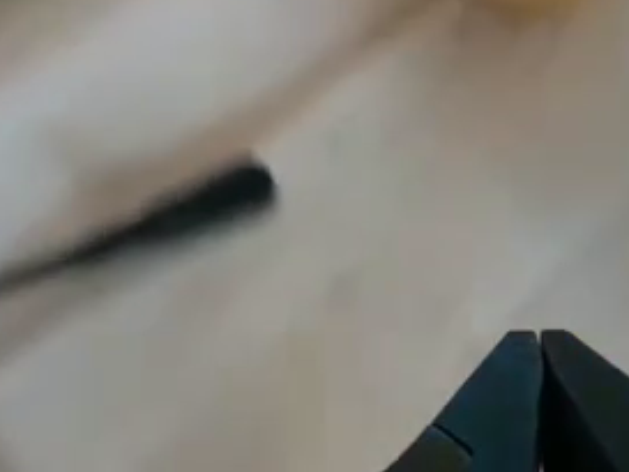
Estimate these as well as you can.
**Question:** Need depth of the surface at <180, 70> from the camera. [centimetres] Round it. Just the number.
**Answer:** 23

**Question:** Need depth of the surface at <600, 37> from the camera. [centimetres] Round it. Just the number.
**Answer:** 24

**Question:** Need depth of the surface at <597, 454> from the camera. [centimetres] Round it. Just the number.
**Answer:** 7

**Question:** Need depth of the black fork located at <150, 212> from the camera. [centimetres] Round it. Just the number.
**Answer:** 21

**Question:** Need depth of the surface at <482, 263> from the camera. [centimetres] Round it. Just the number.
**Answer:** 22

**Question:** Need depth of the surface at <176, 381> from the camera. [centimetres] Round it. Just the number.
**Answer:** 21

